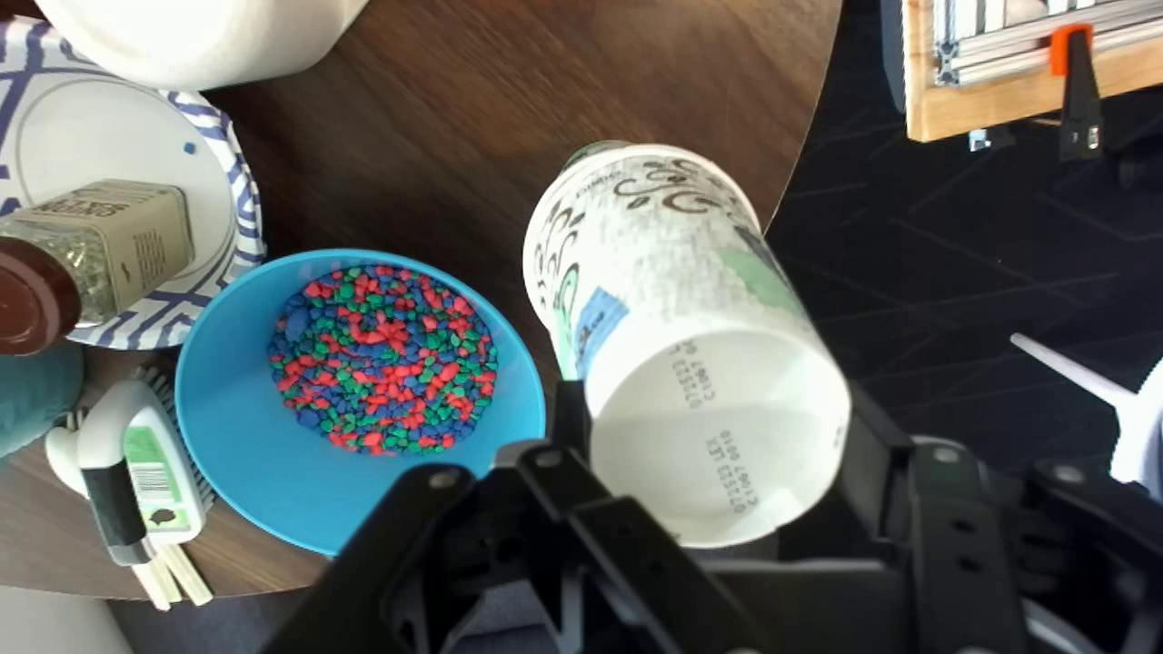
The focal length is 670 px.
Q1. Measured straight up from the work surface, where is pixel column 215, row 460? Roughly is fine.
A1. approximately 63 mm

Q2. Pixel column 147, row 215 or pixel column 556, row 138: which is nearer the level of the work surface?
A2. pixel column 556, row 138

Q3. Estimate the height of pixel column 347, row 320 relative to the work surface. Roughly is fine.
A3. approximately 22 mm

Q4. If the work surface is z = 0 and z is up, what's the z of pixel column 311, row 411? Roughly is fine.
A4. approximately 18 mm

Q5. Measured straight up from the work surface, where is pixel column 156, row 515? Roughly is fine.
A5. approximately 30 mm

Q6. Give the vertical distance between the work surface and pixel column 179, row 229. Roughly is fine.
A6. approximately 19 mm

